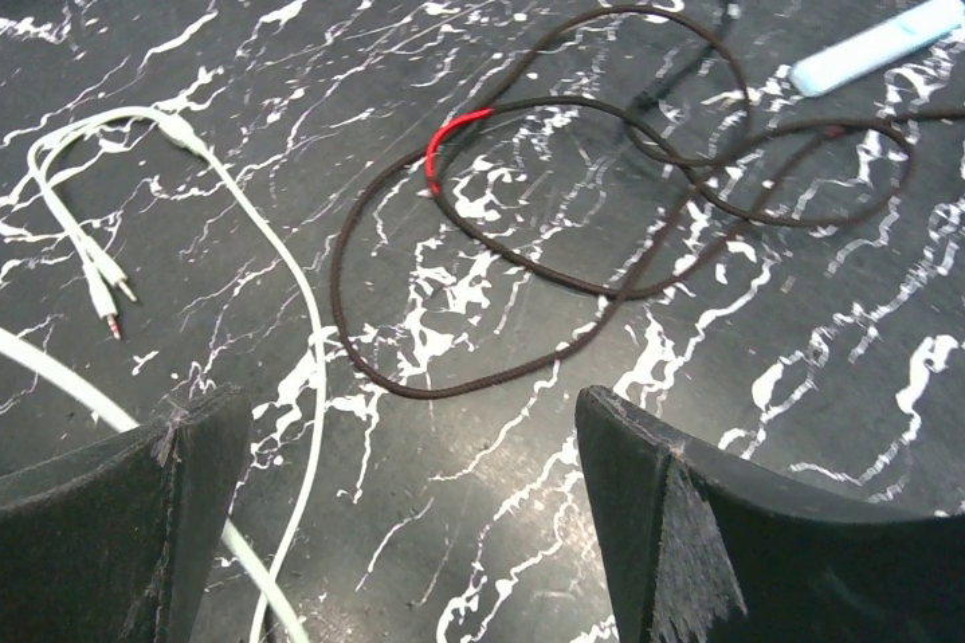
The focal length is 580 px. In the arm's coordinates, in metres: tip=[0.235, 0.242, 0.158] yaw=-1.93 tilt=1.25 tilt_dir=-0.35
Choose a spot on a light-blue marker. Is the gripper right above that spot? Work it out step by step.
Light-blue marker: pixel (922, 26)
Going straight down, the gripper lands at: (431, 474)
Error right in the picture ≈ 0.312 m
Error up in the picture ≈ 0.267 m
Picture right, in the arm's axes = (cos(yaw), sin(yaw)) = (cos(-1.93), sin(-1.93)) = (-0.352, -0.936)
Picture up, in the arm's axes = (-sin(yaw), cos(yaw)) = (0.936, -0.352)
Move = error right * picture right + error up * picture up = 0.312 * (-0.352, -0.936) + 0.267 * (0.936, -0.352) = (0.140, -0.386) m
Goal = tip + move = (0.235, 0.242) + (0.140, -0.386) = (0.375, -0.144) m
Length of the move = sqrt(0.140^2 + (-0.386)^2) = 0.411 m
Lined up (within 0.02 m)? 0.411 >= 0.02, so no
